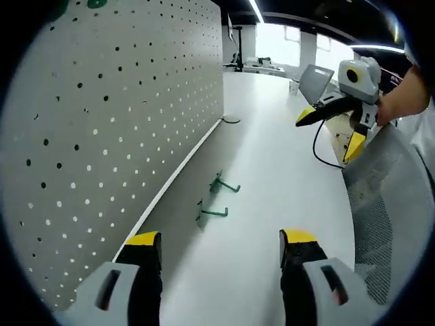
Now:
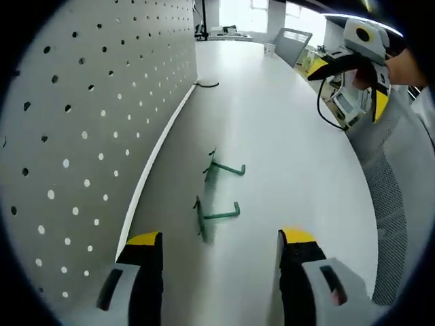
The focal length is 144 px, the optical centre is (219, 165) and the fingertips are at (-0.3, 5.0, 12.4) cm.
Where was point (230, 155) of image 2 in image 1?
[231, 177]
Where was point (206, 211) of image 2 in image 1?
[204, 208]
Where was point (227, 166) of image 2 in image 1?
[227, 184]
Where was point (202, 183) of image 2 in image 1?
[207, 191]
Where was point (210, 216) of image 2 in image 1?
[206, 212]
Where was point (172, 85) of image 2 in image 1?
[194, 114]
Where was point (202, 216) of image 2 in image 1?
[201, 210]
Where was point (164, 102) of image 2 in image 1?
[184, 128]
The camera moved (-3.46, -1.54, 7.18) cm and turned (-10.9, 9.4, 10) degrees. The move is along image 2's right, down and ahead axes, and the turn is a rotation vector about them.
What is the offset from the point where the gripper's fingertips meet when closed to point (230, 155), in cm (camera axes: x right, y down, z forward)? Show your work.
In image 1: (231, 177)
Lens distortion: small
Corrected for the turn = (231, 177) rotated by (10.9, -9.4, -10) degrees = (207, 149)
Disparity in x = 207 − 230 = -23 px
Pixels from centre = 207 − 219 = -12 px
Depth = (focal length × move right − pixels from centre × move ahead) / disparity = (144 × (-3.46) − (-12) × 7.18) / (-23) = (-498.24 − (-86.16)) / (-23) = -412.08 / (-23) = 17.9 cm
Right of the camera = (x − centre x) × depth / focal length = (230 − 219) × 17.9 / 144 = 1.4 cm
Down from the camera = (y − centre y) × depth / focal length = (155 − 165) × 17.9 / 144 = -1.2 cm
Offset = (right, down, depth) − fingertips = (1.4, -1.2, 17.9) − (-0.3, 5.0, 12.4) = (1.7, -6.2, 5.5) cm
If I closed now, would that point be between the fingertips? no
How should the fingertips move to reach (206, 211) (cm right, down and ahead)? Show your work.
In image 1: (204, 208)
Lens distortion: small
Corrected for the turn = (204, 208) rotated by (10.9, -9.4, -10) degrees = (186, 184)
Disparity in y = 184 − 211 = -27 px
Pixels from centre = 184 − 165 = 19 px
Depth = (focal length × move down − pixels from centre × move ahead) / disparity = (144 × (-1.54) − 19 × 7.18) / (-27) = (-221.76 − 136.42) / (-27) = -358.18 / (-27) = 13.3 cm
Right of the camera ≈ -1.2 cm
Down from the camera ≈ 4.4 cm
Offset = (right, down, depth) − fingertips = (-1.2, 4.4, 13.3) − (-0.3, 5.0, 12.4) = (-0.9, -0.6, 0.9) cm
If I closed now, would that point be between the fingertips? maybe
